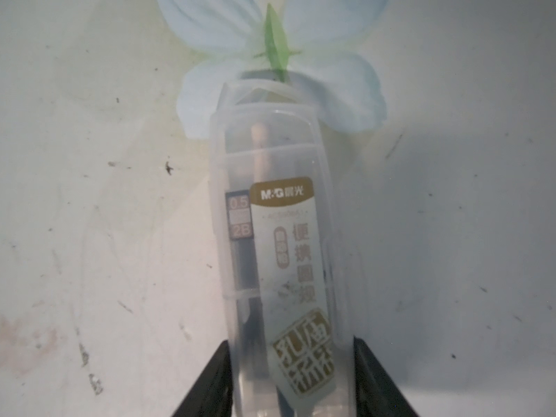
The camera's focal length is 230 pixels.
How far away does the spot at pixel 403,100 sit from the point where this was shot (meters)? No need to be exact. about 0.10 meters
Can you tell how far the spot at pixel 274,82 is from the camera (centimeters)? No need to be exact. about 11 centimeters
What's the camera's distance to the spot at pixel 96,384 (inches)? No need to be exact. about 4 inches
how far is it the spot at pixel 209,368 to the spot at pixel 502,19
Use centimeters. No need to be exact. about 17 centimeters
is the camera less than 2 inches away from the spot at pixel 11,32 no
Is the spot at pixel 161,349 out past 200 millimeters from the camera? no
